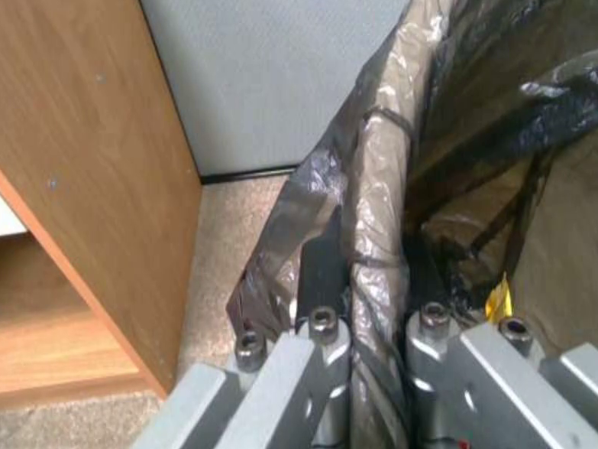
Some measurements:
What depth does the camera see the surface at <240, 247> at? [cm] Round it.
Approximately 64 cm.
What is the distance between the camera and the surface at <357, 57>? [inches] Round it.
Depth: 22 in.
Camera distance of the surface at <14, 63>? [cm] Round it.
I'd say 32 cm.
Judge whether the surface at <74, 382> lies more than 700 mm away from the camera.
No.
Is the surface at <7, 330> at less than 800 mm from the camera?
Yes.
